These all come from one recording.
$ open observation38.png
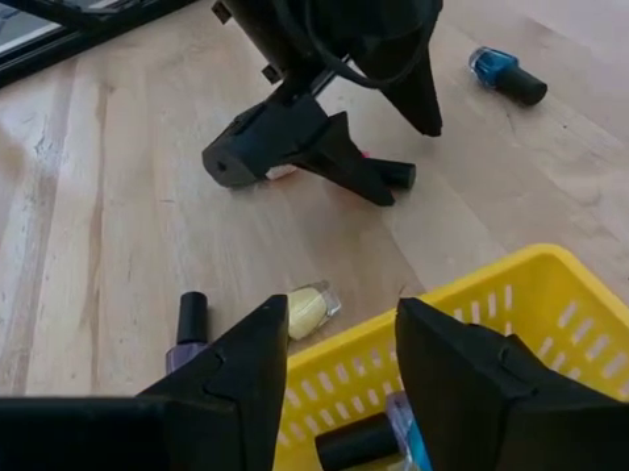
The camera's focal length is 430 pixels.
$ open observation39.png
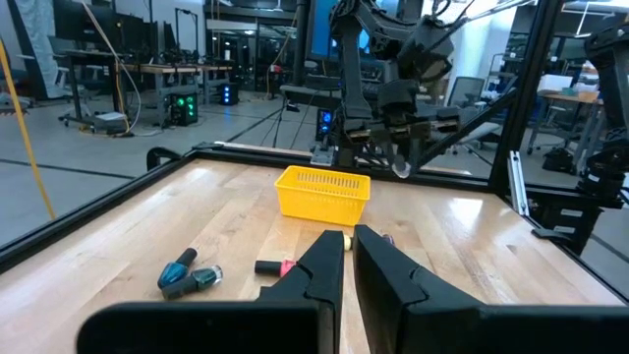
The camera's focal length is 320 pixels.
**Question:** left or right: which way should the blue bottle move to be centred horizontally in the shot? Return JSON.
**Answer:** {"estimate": "right"}

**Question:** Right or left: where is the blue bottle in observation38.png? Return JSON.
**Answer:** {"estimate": "right"}

